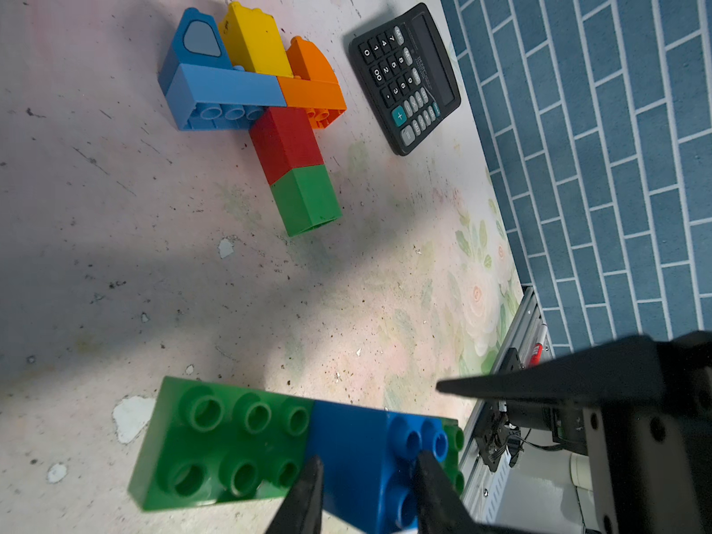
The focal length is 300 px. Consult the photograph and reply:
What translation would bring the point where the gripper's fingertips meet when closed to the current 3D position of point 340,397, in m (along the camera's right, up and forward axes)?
(-0.017, -0.045, 0.150)

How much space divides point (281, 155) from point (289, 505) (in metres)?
0.192

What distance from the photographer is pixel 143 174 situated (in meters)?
0.176

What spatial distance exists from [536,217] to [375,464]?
657 mm

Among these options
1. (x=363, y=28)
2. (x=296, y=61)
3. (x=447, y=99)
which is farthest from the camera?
(x=447, y=99)

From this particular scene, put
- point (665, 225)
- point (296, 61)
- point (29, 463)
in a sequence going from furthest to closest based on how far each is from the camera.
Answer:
point (665, 225), point (296, 61), point (29, 463)

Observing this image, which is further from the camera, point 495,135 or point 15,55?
point 495,135

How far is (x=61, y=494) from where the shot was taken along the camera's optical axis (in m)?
0.130

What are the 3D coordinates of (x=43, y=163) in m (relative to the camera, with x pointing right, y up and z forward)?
(-0.145, 0.045, 0.149)

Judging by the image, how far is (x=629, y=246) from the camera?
528 mm

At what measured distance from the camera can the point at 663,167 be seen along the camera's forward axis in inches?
18.47

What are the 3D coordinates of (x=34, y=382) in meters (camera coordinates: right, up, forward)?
(-0.139, -0.047, 0.132)

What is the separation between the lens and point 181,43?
17.3 cm

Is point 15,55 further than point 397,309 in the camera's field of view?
No

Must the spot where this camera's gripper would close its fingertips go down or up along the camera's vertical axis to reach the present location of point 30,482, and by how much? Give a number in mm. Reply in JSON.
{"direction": "down", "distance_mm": 28}

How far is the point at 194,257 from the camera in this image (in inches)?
7.31

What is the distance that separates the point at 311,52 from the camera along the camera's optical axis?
0.790 feet

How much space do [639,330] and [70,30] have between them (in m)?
0.842

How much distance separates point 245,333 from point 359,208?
0.155 m

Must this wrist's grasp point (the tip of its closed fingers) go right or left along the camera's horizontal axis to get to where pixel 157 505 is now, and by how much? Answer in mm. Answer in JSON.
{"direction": "left", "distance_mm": 56}

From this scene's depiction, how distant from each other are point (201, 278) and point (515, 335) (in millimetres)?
535

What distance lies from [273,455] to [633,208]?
0.674 meters

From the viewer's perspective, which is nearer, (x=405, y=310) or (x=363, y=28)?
(x=405, y=310)

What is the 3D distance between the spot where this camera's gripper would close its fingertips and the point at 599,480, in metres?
0.095

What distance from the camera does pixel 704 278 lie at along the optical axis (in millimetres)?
480

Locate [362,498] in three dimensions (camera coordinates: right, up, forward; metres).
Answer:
(0.002, -0.063, 0.083)

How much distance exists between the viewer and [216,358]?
18.3 cm
